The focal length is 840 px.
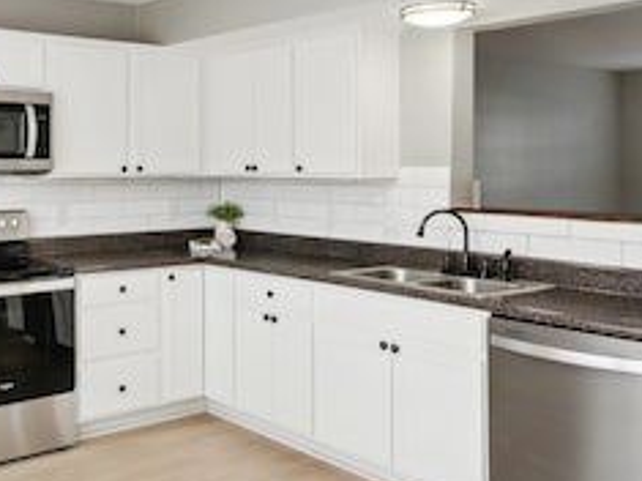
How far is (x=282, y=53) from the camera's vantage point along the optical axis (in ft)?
14.7

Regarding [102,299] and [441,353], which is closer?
[441,353]

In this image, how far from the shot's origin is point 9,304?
3822mm

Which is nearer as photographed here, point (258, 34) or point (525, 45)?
point (258, 34)

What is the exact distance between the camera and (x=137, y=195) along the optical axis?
5.01 metres

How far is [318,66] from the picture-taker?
169 inches

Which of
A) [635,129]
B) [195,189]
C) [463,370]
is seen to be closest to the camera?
[463,370]

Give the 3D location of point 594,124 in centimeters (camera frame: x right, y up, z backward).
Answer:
(267, 119, -893)

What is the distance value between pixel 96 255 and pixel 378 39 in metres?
1.98

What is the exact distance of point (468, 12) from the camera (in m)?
3.60

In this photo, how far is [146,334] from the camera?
442 centimetres

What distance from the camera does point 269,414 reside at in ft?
14.2

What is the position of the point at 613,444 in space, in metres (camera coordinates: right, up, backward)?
(0.93, -0.65, -3.04)

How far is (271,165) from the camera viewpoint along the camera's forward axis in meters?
4.58

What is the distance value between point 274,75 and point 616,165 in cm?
577

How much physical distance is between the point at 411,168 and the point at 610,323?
1.56 metres

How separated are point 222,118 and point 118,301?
4.09 feet

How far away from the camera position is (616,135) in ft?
30.4

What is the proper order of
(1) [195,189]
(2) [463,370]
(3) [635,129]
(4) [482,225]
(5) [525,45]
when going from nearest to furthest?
(2) [463,370]
(4) [482,225]
(1) [195,189]
(5) [525,45]
(3) [635,129]

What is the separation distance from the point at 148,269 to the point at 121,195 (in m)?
0.73

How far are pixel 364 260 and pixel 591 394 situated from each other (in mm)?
1718

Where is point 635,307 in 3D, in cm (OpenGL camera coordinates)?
(113, -23, -338)

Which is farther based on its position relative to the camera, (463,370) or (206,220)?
(206,220)
